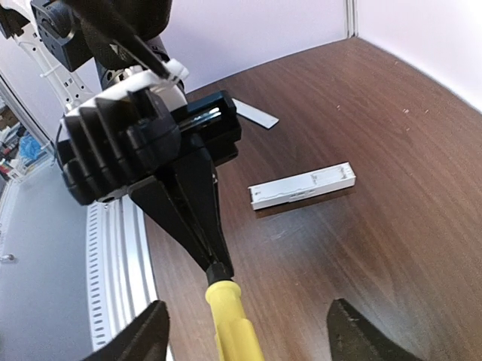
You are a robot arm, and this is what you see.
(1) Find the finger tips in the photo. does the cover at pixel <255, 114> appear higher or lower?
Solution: The cover at pixel <255, 114> is higher in the photo.
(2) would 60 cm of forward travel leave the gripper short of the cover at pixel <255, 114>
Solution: no
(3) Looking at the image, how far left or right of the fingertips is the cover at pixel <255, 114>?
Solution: About 19 mm to the right.
